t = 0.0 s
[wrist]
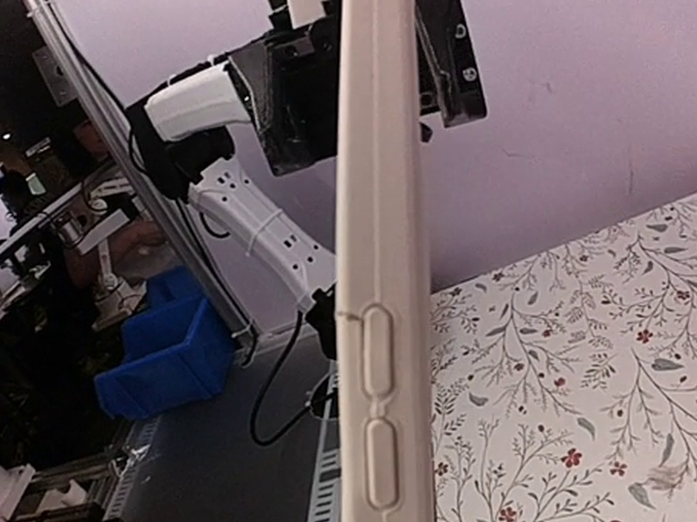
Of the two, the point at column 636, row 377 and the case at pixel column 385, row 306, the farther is the point at column 636, row 377.
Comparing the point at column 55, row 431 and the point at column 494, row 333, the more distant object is the point at column 55, row 431.
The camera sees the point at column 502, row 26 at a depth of 0.62 meters.
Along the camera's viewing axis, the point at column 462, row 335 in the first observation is 0.64 meters out.
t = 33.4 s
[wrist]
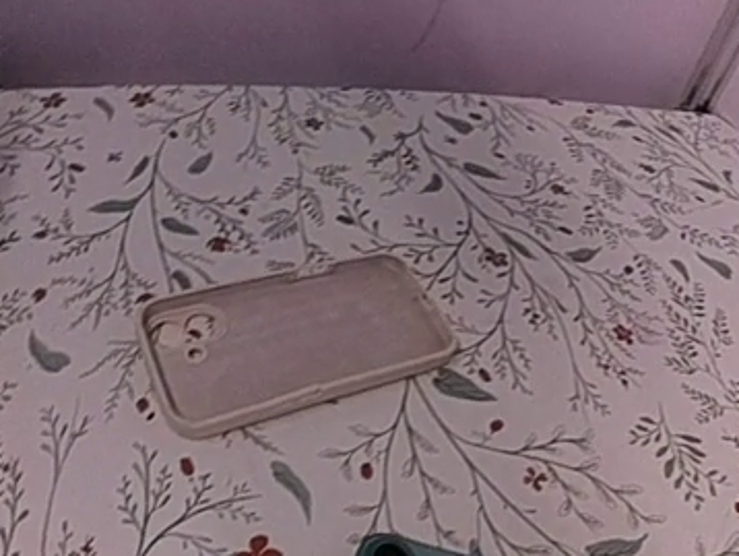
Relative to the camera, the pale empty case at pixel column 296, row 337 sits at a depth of 0.34 meters.
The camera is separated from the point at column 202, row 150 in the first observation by 0.56 meters.
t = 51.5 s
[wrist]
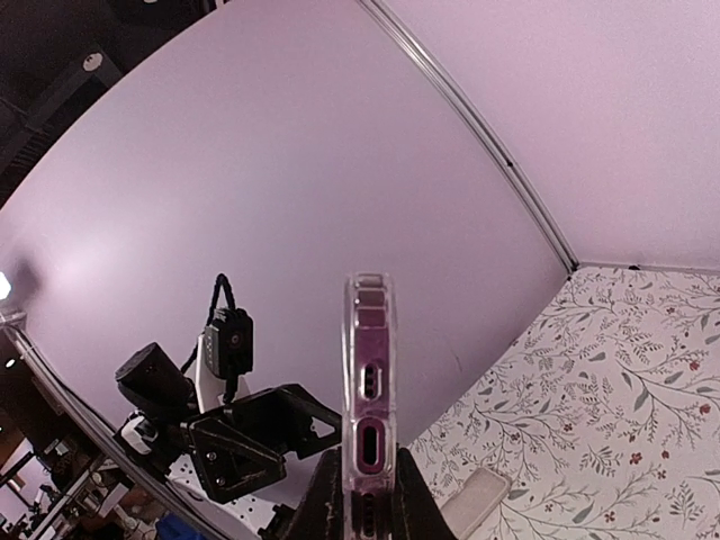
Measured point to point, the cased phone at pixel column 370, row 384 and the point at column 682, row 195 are 0.62 meters apart.
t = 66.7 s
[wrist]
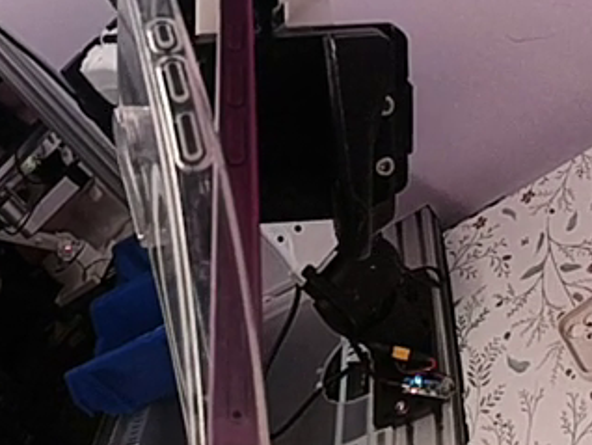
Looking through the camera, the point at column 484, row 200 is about 0.80 meters away.
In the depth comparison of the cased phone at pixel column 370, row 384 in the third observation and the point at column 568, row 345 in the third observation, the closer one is the cased phone at pixel column 370, row 384 in the third observation.
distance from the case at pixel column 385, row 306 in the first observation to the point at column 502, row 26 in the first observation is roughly 0.67 meters
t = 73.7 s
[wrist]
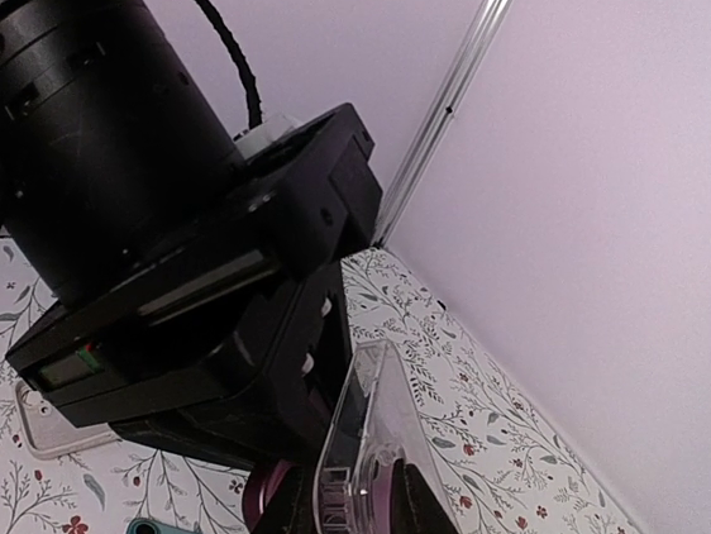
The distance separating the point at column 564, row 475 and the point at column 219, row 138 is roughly 0.57 meters.
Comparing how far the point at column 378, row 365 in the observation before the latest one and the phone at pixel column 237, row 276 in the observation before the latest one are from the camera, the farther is the point at column 378, row 365 in the observation before the latest one.
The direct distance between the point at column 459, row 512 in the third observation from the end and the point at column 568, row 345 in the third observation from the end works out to 0.34 meters.
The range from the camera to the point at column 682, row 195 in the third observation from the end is 0.44 meters.
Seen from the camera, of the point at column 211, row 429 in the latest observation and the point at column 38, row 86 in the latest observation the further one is the point at column 211, row 429 in the latest observation.
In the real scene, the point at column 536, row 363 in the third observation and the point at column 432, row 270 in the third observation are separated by 0.27 meters, point to point.
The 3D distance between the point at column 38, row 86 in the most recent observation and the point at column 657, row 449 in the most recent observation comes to 0.66 meters.
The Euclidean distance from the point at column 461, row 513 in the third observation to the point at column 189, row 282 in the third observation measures 0.60 meters.
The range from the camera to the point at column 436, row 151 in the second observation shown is 0.50 meters.
